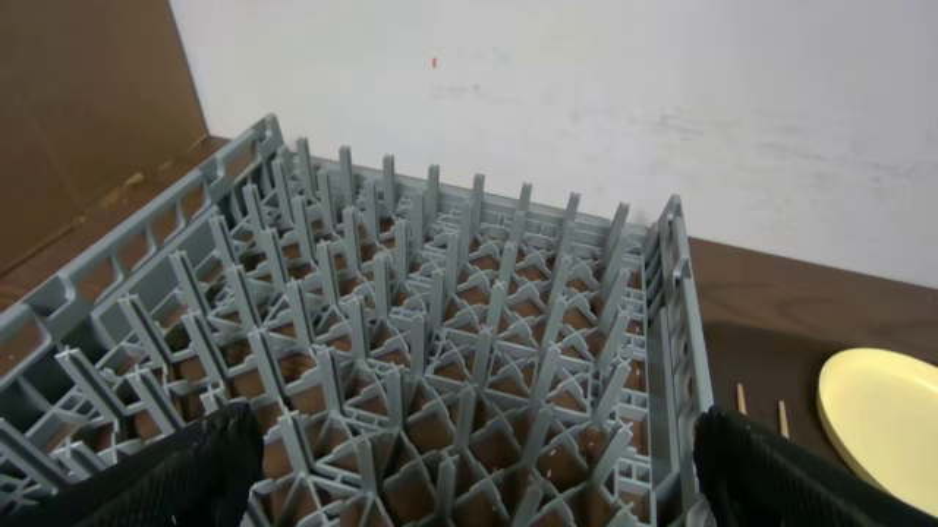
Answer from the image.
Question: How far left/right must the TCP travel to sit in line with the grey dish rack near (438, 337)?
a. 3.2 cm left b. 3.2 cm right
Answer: a

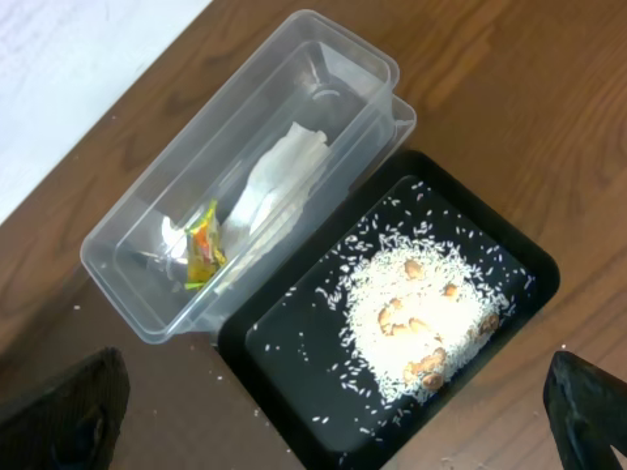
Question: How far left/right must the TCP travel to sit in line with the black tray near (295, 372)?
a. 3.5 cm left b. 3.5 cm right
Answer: a

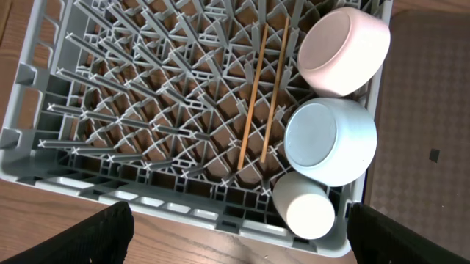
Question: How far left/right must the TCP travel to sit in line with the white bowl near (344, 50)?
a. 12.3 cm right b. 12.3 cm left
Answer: a

